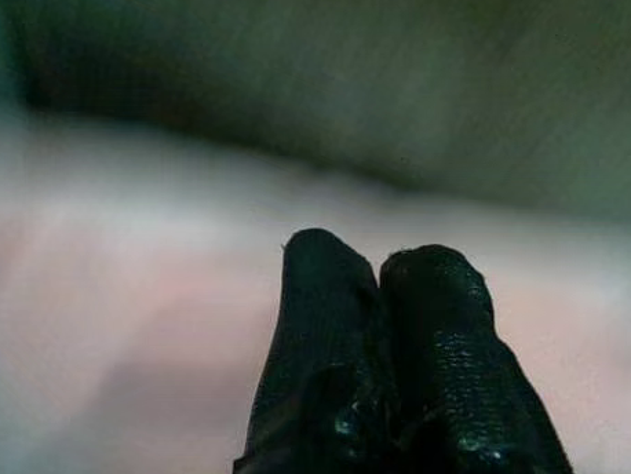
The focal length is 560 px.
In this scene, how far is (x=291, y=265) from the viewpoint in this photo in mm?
86

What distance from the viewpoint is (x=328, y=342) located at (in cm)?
6.5

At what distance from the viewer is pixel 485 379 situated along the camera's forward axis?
2.45 inches

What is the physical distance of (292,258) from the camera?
0.088 meters

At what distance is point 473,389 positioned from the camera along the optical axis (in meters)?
0.061

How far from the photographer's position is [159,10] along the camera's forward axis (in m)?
0.184

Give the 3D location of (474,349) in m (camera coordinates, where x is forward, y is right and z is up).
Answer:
(0.065, 0.019, -0.013)

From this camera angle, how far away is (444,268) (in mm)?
79

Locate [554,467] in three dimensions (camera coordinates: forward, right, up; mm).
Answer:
(57, 25, -24)

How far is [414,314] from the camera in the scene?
0.072 m

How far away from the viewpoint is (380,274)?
0.091 m

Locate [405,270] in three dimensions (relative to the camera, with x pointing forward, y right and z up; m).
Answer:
(0.083, 0.013, -0.005)
